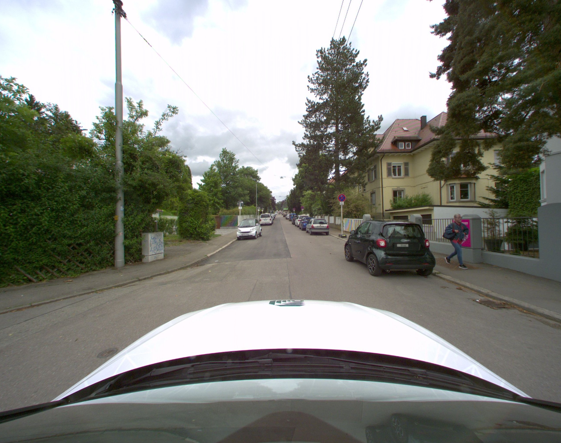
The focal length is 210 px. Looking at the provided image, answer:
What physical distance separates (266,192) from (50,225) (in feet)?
160

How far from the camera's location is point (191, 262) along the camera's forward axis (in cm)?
837

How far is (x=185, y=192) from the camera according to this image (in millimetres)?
10148

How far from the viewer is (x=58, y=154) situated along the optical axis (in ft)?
19.4

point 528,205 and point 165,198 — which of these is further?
point 528,205

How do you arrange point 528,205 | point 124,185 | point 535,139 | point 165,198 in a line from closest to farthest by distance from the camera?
1. point 535,139
2. point 124,185
3. point 165,198
4. point 528,205

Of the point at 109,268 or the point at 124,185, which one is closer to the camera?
the point at 109,268

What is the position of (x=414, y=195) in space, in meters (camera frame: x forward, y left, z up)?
(25.13, -16.06, 3.05)

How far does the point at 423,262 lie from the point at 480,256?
291 cm

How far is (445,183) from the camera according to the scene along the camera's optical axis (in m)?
21.4

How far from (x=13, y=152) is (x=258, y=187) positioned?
47462mm

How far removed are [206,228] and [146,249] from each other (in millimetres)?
6652

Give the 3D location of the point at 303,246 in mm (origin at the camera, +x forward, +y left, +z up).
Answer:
(11341, -1225, -1298)

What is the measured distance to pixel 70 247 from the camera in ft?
20.2

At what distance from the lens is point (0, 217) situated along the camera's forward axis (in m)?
5.05

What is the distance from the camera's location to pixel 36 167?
5.43m

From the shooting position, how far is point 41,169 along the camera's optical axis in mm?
5589

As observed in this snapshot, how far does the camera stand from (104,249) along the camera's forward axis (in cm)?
685

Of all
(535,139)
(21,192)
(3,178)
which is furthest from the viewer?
(21,192)

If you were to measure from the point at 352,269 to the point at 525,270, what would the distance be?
4.26 metres

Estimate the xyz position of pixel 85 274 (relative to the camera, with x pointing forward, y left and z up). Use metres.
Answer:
(6.20, 5.56, -1.49)

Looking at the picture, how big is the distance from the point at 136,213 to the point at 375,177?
26.0m

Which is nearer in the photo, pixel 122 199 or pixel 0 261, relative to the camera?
pixel 0 261
